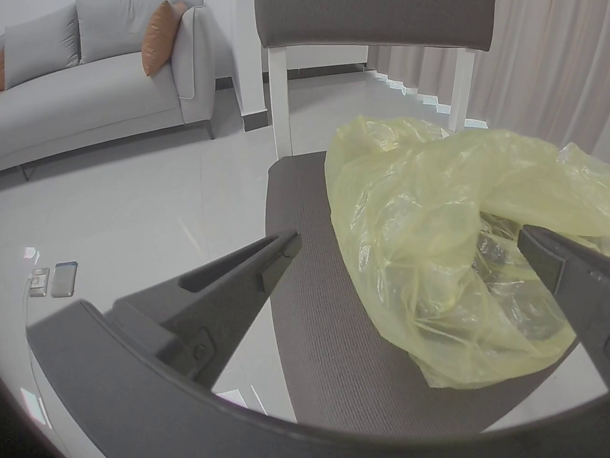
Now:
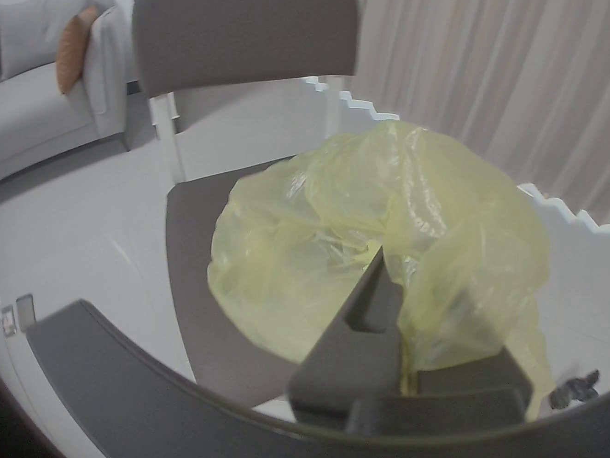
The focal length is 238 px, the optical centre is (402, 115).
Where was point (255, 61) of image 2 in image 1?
[394, 17]
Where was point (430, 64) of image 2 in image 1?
[525, 67]
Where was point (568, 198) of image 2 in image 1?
out of view
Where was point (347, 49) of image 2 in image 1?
[486, 18]
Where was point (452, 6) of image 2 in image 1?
[547, 4]
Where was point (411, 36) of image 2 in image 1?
[504, 37]
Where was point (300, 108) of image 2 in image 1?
[387, 111]
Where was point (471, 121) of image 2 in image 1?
[571, 128]
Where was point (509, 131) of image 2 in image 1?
out of view
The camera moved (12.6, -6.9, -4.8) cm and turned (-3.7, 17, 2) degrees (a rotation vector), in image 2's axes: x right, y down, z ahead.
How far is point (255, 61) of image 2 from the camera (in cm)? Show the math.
Match in image 1: (394, 17)
Lens distortion: too large to triangulate
Depth ≈ 33.8 cm
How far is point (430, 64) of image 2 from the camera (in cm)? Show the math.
Match in image 1: (525, 67)
Lens distortion: too large to triangulate
Depth ≈ 140.5 cm
